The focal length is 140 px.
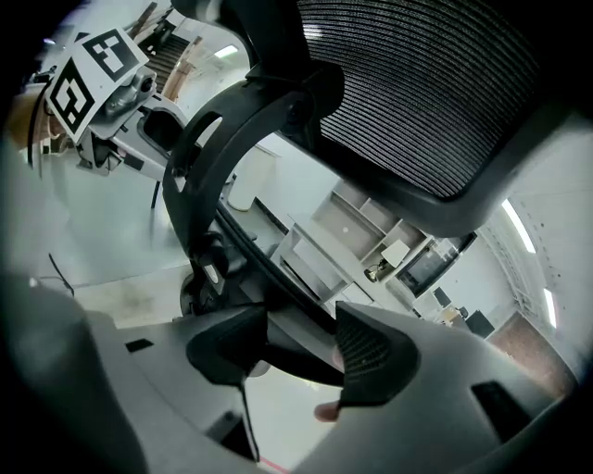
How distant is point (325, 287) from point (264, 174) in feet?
4.46

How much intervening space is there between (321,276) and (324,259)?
0.45 meters

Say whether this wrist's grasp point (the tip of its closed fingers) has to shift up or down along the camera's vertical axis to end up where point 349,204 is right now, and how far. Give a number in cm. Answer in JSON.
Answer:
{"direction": "up", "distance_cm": 34.0}

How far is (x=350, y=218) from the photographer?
4.120ft

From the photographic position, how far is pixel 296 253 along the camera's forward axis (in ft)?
4.84

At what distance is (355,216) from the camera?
1.23 meters

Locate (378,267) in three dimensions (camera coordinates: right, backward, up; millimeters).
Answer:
(629, -1018, -250)

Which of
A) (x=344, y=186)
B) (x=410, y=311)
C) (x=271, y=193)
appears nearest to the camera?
(x=344, y=186)

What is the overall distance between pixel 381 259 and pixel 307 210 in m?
0.86

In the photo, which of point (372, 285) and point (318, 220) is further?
point (318, 220)

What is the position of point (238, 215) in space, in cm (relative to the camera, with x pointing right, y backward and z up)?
(-68.9, -149.8, 23.3)

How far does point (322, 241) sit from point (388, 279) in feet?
2.26

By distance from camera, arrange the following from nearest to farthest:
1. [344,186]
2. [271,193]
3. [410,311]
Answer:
[344,186] → [271,193] → [410,311]

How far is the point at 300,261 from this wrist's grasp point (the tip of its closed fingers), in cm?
133.9

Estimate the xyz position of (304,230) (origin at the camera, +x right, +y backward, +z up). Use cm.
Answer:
(3.6, -104.1, 3.7)

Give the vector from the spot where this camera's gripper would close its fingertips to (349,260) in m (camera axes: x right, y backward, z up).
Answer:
(0.418, -0.994, -0.150)

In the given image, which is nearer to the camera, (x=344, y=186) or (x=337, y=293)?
(x=337, y=293)

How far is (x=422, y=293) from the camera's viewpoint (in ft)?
9.74

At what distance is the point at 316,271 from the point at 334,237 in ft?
1.30

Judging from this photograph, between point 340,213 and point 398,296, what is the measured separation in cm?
330.3

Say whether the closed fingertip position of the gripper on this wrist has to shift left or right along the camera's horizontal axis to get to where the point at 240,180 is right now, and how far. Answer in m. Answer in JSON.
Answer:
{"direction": "left", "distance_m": 0.637}

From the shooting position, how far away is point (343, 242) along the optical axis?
1329 mm

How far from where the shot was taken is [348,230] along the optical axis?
4.222 feet

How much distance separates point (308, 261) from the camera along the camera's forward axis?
1.43 meters

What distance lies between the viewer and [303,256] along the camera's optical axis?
1.45 metres

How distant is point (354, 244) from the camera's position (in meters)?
1.27

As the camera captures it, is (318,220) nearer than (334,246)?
No
